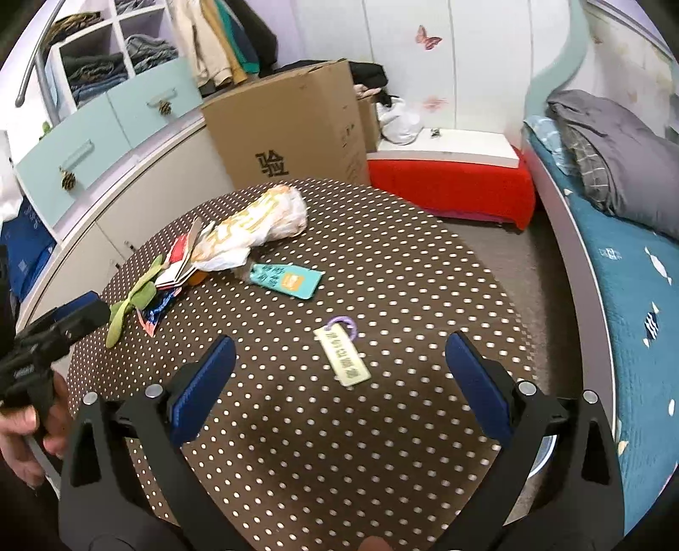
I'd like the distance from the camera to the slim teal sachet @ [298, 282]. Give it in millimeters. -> 221 mm
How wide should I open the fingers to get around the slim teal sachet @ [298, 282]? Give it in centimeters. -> 2.6 cm
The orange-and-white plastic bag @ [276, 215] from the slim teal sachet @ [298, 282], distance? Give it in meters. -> 0.078 m
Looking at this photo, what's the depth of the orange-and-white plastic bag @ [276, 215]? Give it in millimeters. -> 255 mm
